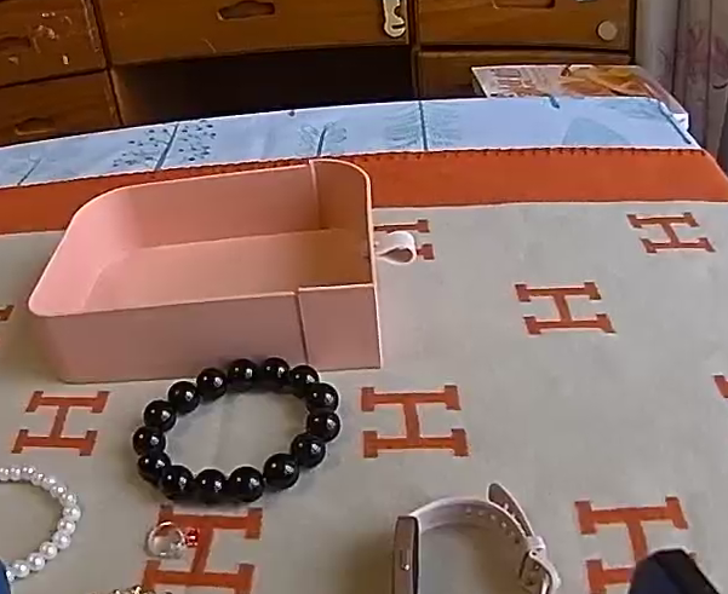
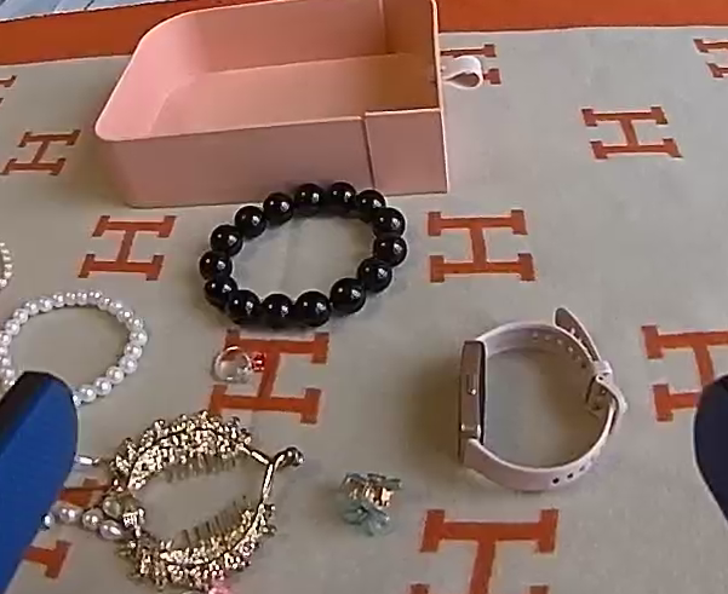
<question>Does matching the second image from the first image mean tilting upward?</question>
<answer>No.</answer>
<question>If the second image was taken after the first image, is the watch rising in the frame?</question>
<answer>Yes.</answer>
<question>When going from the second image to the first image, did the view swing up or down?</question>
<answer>Up.</answer>
